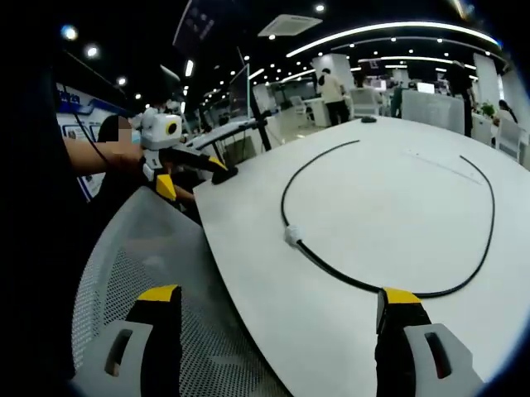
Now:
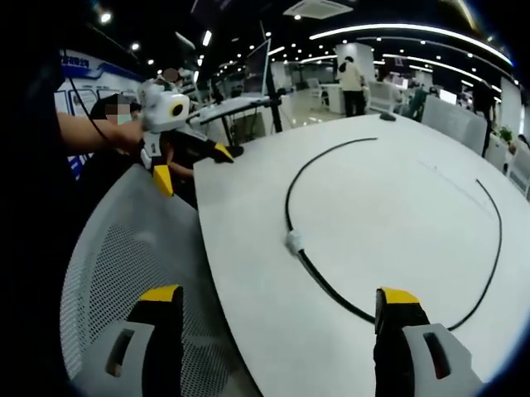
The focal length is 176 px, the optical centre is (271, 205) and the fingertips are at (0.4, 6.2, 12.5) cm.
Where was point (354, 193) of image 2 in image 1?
[345, 190]
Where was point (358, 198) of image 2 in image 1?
[349, 192]
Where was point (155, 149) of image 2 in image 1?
[156, 162]
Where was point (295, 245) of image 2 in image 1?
[292, 237]
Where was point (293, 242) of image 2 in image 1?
[291, 234]
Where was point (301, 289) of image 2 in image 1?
[303, 276]
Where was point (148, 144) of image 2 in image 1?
[149, 159]
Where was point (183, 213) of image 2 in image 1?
[189, 231]
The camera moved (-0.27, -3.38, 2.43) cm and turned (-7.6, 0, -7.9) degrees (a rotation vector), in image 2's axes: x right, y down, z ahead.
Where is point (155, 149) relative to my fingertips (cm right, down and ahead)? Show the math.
Match in image 1: (156, 162)
Lens distortion: too large to triangulate
Estimated depth ~ 21.7 cm
Right of the camera ~ -18.0 cm
Down from the camera ~ -8.7 cm
From the fingertips = (right, down, depth) - fingertips = (-18.0, -8.7, 21.7) - (0.4, 6.2, 12.5) = (-18.4, -14.9, 9.2) cm
Between the fingers? no
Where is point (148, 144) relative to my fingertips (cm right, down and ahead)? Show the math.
Match in image 1: (149, 159)
Lens distortion: too large to triangulate
Estimated depth ~ 21.3 cm
Right of the camera ~ -19.3 cm
Down from the camera ~ -9.6 cm
From the fingertips = (right, down, depth) - fingertips = (-19.3, -9.6, 21.3) - (0.4, 6.2, 12.5) = (-19.7, -15.8, 8.8) cm
Between the fingers? no
